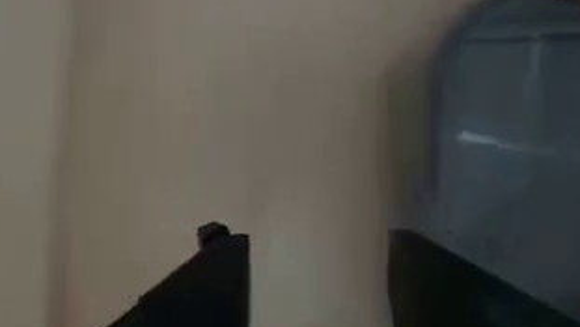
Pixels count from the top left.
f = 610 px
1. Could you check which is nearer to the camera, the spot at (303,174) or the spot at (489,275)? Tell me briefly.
That's the spot at (489,275).
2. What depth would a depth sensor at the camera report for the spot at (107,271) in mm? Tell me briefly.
Looks like 215 mm.
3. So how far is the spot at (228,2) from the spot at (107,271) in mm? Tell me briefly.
Approximately 104 mm.
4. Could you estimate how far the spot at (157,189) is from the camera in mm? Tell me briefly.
Depth: 211 mm.
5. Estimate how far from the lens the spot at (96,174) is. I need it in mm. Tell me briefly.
Maybe 208 mm.
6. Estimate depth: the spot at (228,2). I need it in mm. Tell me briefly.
That's 202 mm.
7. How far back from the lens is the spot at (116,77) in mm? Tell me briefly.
That's 203 mm.
